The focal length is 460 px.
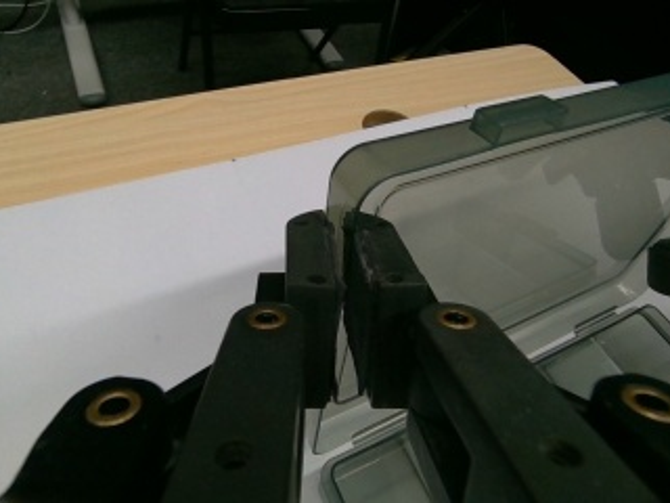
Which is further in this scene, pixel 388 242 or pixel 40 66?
pixel 40 66

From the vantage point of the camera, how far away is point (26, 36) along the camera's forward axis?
1291 millimetres

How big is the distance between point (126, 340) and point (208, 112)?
0.208m

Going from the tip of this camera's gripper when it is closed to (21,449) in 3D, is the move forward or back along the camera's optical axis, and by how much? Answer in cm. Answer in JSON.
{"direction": "forward", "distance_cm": 7.9}

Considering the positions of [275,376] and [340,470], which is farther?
[340,470]

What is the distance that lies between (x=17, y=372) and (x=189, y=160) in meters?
0.179

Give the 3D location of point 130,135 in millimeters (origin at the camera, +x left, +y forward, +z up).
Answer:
(153, 330, 87)

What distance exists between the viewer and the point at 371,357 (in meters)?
0.085

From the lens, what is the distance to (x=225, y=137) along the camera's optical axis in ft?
1.139

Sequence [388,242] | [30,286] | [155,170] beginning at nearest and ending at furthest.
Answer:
[388,242], [30,286], [155,170]

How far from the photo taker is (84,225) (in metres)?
0.256

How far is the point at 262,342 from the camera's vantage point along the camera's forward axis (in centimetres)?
6.8

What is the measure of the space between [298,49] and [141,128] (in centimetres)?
132.7

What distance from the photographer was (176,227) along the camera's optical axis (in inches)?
10.53

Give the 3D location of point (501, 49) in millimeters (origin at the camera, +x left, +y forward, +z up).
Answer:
(-178, 497, 217)

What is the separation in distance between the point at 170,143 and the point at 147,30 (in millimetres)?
1339

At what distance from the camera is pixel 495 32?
46.35 inches

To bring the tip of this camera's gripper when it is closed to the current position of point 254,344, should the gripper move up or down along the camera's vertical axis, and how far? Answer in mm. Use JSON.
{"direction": "down", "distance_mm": 19}

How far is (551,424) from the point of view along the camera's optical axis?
0.178ft

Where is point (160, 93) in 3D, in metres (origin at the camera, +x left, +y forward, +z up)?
(0.499, 1.264, 0.451)

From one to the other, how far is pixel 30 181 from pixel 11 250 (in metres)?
0.074

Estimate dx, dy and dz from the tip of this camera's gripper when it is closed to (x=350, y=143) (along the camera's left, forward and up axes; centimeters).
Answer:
(-1.3, 22.7, 7.4)

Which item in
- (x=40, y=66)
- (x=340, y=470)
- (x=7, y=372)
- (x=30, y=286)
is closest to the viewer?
(x=340, y=470)

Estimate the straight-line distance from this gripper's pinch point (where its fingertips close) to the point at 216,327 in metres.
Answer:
0.149

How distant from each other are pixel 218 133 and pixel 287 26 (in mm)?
691

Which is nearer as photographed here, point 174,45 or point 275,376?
point 275,376

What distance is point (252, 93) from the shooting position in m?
0.383
